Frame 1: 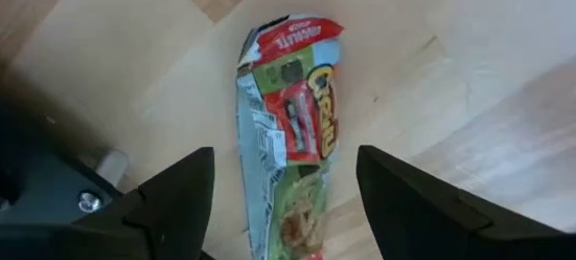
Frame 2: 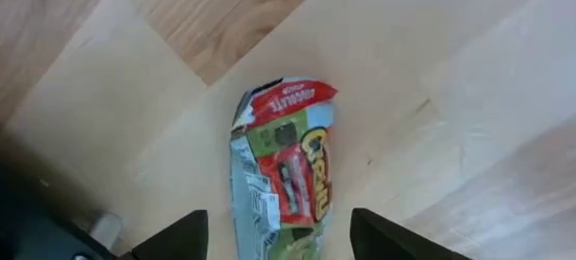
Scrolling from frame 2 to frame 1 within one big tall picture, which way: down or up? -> Down
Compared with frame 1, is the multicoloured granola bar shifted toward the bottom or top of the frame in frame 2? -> Bottom
